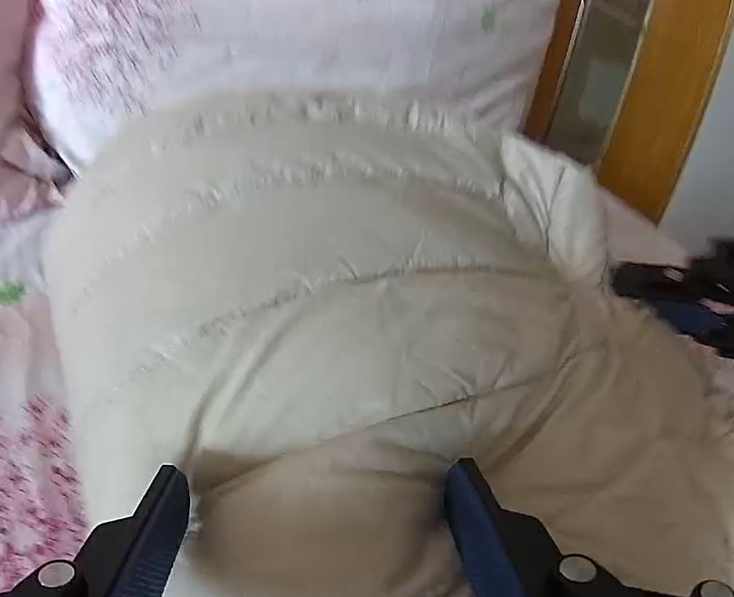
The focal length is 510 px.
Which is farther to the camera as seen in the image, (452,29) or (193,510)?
(452,29)

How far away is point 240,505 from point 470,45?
0.462m

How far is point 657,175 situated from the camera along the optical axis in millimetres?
1571

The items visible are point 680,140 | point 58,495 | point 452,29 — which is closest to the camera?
point 58,495

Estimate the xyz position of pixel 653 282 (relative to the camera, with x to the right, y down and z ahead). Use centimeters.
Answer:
(14.6, -1.1, 22.8)

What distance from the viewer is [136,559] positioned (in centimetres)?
7.3

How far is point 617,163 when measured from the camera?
5.552 feet

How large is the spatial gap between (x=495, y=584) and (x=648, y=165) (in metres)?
1.890

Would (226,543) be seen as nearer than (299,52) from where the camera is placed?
Yes

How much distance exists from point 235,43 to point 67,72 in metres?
0.135

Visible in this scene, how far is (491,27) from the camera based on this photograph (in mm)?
439

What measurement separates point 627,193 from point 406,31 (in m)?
1.607

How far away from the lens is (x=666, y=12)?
131.4 cm

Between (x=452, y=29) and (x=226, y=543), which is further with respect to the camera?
(x=452, y=29)

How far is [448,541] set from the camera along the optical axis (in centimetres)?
10.5

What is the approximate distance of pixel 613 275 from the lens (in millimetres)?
241

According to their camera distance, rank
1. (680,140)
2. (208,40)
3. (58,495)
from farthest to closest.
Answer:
(680,140) > (208,40) > (58,495)

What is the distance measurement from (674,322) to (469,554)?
20.0cm

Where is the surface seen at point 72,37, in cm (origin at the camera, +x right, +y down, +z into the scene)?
(-21.9, -20.8, 30.5)

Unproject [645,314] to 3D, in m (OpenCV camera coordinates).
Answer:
(0.137, 0.005, 0.222)

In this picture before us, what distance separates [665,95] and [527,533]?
1.861 m

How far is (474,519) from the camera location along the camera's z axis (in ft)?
0.312

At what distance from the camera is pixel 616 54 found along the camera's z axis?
146.7 cm
